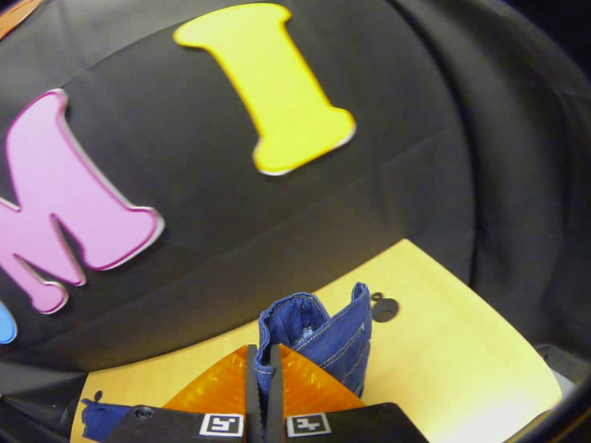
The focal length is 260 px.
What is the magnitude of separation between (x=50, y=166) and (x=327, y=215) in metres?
0.444

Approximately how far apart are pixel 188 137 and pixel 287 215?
0.202 meters

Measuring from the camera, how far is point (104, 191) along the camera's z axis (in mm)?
262

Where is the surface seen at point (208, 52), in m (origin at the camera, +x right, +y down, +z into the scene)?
(-0.097, -0.244, 0.238)

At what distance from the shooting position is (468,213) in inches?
22.09

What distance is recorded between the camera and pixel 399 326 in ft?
1.249

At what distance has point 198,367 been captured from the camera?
473mm

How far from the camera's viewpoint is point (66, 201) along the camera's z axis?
24.0 cm

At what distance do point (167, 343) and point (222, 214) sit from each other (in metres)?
0.416

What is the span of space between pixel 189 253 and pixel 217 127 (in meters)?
0.216

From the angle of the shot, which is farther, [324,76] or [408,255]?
[408,255]

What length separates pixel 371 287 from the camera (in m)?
0.502

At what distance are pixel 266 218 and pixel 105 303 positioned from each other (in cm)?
34.8

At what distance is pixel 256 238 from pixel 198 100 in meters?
0.249

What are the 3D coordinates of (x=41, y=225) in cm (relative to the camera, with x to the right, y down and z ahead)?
(-36.9, 0.0, 23.2)

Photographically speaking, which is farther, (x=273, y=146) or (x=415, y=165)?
(x=415, y=165)

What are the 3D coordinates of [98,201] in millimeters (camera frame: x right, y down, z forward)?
(-259, -35, 263)

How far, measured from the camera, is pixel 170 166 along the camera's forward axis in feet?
0.949

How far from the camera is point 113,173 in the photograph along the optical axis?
25.8 centimetres

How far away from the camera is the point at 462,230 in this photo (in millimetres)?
583

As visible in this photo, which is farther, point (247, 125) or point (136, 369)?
point (136, 369)
